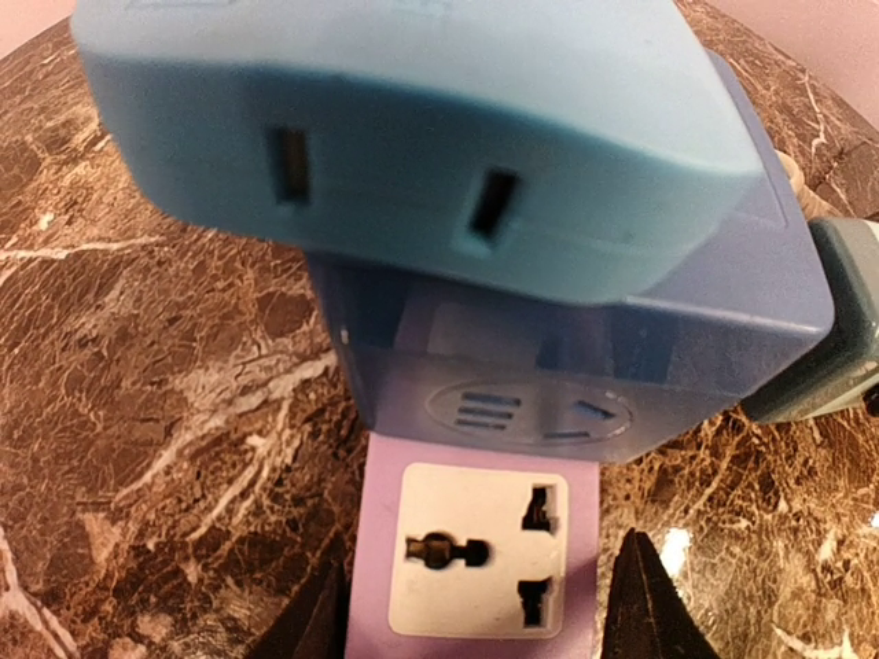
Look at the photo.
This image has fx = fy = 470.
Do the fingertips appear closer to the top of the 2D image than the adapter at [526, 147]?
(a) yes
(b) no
b
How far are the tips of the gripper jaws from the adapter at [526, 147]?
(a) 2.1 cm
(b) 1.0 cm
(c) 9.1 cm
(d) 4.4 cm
c
